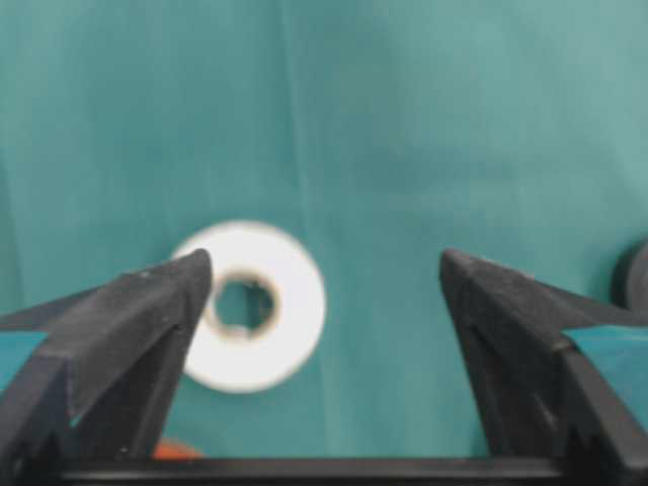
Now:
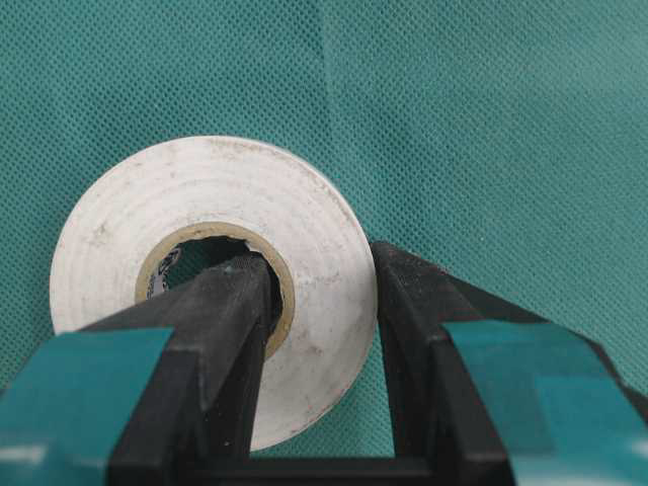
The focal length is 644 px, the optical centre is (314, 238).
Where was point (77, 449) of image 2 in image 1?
on the gripper
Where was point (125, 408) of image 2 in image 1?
on the gripper
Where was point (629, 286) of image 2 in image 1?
hidden
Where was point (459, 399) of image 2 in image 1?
on the gripper
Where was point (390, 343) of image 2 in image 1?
on the gripper
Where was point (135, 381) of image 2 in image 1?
on the gripper
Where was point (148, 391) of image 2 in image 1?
on the gripper
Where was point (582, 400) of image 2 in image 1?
on the gripper
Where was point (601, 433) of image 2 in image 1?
on the gripper
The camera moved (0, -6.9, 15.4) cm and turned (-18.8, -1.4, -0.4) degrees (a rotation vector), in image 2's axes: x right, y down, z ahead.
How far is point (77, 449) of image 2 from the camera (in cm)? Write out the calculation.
Same point in image 1: it moves with the camera, so can't triangulate
Depth by eye ≈ 6.5 cm
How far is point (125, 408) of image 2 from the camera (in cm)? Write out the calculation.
Same point in image 1: it moves with the camera, so can't triangulate
Depth by eye ≈ 7.1 cm
